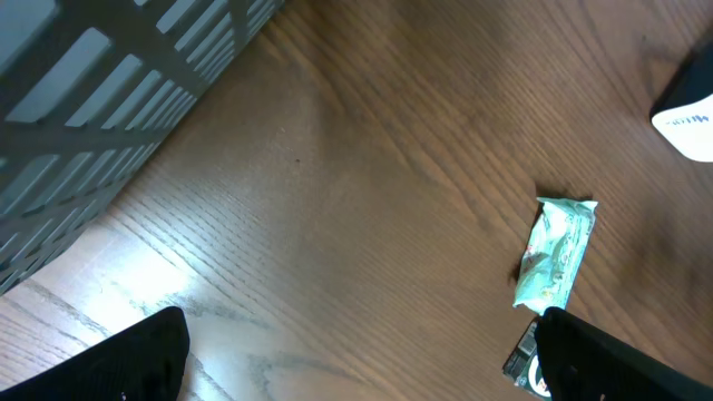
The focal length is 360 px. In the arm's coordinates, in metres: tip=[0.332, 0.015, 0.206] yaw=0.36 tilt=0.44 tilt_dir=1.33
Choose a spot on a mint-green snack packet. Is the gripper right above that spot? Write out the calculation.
Mint-green snack packet: pixel (563, 227)
Where the gripper would land: (292, 217)
Offset right in the picture ≈ 0.244 m
Offset up in the picture ≈ -0.013 m
Picture right, in the arm's axes = (cos(yaw), sin(yaw)) = (cos(0.36), sin(0.36)) = (0.936, 0.352)
Picture up, in the arm's axes = (-sin(yaw), cos(yaw)) = (-0.352, 0.936)
Move = offset right × picture right + offset up × picture up = 0.244 × (0.936, 0.352) + (-0.013) × (-0.352, 0.936) = (0.233, 0.074) m
Target = tip + move = (0.332, 0.015) + (0.233, 0.074) = (0.565, 0.089) m
Length of the move = √(0.233² + 0.074²) = 0.244 m
Lined up (within 0.02 m)? 0.244 ≥ 0.02, so no
